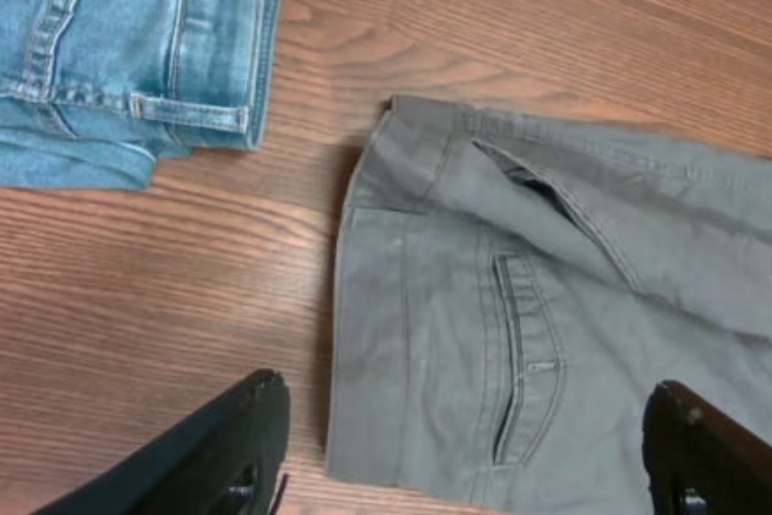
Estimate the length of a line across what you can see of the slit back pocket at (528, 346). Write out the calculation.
Real span: about 12.2 cm
Edges: (528, 258), (528, 461)
Span in the image = 461 - 258 = 203 px
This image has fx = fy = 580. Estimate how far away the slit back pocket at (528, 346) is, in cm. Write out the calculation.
Depth = focal length * real span / span in the image = 580 * 12.2 / 203 = 34.9 cm
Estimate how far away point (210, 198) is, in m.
0.320
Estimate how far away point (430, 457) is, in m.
0.327
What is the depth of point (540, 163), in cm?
38.5
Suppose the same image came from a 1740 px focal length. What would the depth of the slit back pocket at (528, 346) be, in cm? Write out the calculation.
Depth = focal length * real span / span in the image = 1740 * 12.2 / 203 = 104.6 cm
